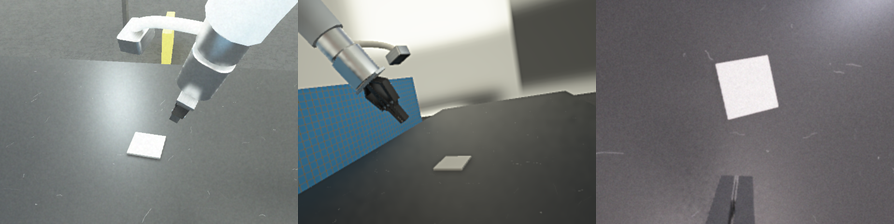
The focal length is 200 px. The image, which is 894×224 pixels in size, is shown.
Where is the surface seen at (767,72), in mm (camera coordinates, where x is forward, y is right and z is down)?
(256, 29, -51)

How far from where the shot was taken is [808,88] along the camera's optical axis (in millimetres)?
276

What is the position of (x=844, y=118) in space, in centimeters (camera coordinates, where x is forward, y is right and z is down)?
(29.4, 14.5, 0.8)

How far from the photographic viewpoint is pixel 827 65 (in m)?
0.284

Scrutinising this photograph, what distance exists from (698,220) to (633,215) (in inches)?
2.65

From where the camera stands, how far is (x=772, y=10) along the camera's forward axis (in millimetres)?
259

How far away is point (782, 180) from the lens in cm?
27.1

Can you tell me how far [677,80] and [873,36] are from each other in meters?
0.295

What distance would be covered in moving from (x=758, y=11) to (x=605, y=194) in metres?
0.266

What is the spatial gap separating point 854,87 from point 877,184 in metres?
0.155

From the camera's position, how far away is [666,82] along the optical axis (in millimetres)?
229

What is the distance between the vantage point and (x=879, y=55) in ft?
1.011

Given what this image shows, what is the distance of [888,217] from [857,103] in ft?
0.626

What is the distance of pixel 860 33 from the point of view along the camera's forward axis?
297 mm

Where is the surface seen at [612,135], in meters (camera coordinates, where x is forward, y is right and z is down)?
(0.218, -0.136, 0.023)

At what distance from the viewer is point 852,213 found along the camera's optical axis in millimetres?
303

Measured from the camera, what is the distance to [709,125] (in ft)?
0.798
